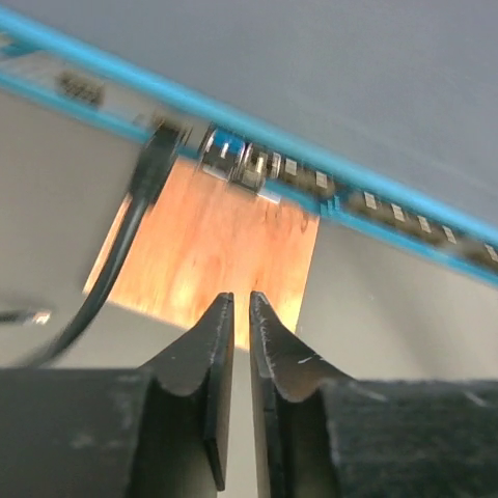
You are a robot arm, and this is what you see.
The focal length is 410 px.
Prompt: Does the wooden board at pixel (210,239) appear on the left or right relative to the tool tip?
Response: left

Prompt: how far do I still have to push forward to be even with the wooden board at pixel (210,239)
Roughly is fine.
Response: 21 cm

